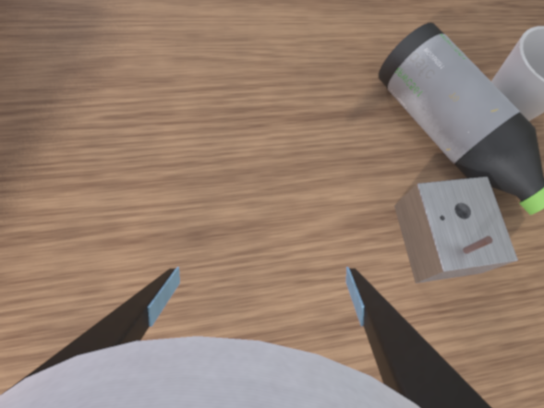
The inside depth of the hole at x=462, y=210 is 0.014 m.
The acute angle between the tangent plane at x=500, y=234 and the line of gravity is 90°.
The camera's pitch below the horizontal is 67°.
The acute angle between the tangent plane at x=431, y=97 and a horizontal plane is 61°.
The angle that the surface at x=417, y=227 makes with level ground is 90°.
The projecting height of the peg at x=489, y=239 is 0.027 m.
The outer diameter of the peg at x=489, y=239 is 0.006 m.
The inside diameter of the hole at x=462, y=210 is 0.014 m.
